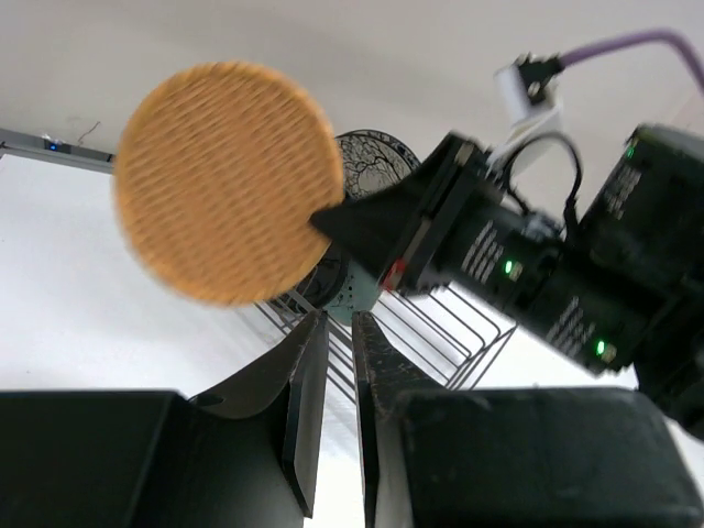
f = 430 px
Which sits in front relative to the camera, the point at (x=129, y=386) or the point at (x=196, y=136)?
The point at (x=196, y=136).

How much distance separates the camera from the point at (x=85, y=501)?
2.9 cm.

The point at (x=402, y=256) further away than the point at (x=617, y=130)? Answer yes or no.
No.

